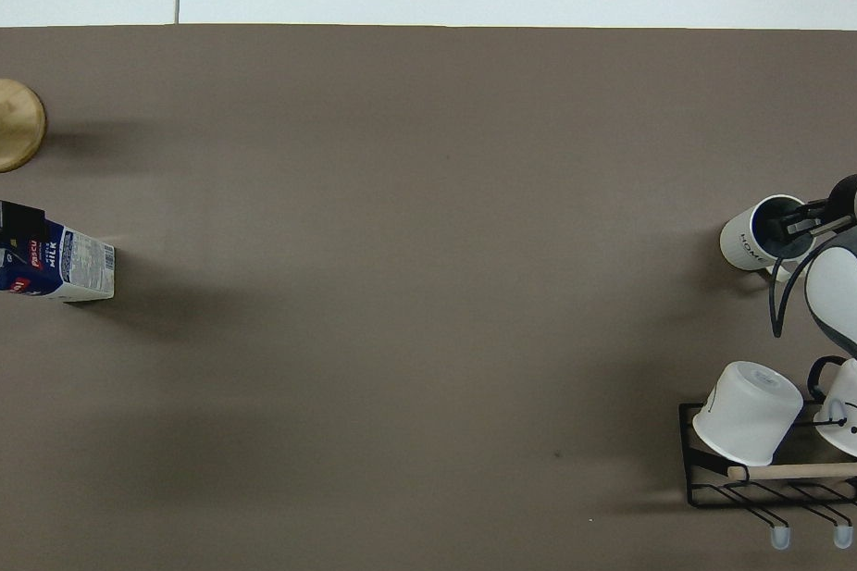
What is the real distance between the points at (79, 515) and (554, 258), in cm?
70.6
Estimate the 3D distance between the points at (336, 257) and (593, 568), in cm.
52.8
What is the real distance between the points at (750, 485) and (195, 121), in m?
0.891
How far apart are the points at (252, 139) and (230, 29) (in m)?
0.163
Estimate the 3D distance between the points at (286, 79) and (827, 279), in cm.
71.0
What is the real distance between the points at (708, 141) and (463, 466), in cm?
55.9
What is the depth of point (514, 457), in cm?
83.6
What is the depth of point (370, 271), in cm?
86.4
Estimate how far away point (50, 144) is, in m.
0.882
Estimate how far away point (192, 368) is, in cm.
84.4
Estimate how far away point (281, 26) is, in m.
0.893
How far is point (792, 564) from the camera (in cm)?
81.6
